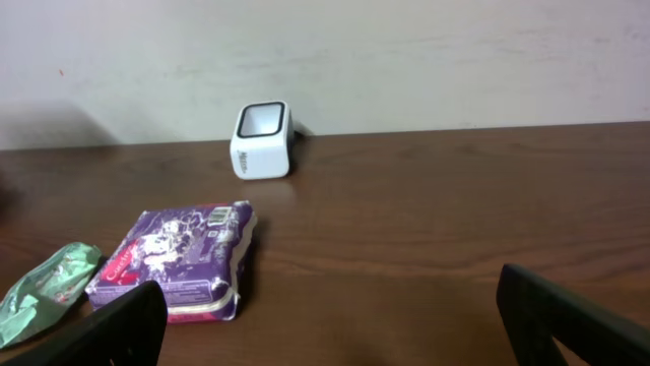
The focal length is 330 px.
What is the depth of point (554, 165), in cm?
44.2
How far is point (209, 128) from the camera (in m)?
0.68
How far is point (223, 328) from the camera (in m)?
0.29
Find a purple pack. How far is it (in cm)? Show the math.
Pixel: (184, 247)
Edge pixels: (101, 267), (241, 260)
Apparent size = sqrt((241 - 101)^2 + (267 - 260)^2) = 140 px
Real size: about 12.5 cm
Depth = focal length * real size / apparent size = 330 * 12.5 / 140 = 29.5 cm
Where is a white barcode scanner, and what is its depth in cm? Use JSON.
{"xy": [262, 136], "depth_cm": 49.4}
